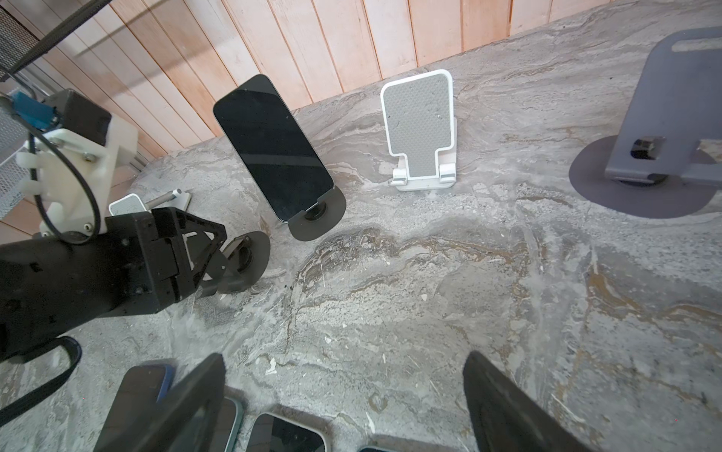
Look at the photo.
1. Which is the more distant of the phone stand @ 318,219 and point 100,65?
Point 100,65
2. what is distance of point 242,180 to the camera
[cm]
43.6 cm
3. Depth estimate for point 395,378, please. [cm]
20.0 cm
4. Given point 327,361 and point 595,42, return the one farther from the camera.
Point 595,42
